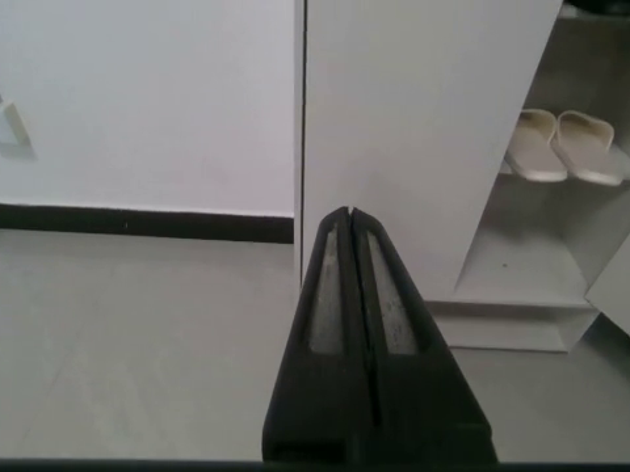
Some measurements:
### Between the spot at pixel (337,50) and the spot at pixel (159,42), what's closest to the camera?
spot at pixel (337,50)

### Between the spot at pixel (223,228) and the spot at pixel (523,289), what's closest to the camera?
spot at pixel (523,289)

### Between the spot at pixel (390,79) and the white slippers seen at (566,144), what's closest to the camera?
spot at pixel (390,79)

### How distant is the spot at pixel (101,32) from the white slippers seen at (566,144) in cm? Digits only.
67.9

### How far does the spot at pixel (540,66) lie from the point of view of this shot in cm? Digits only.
64.4

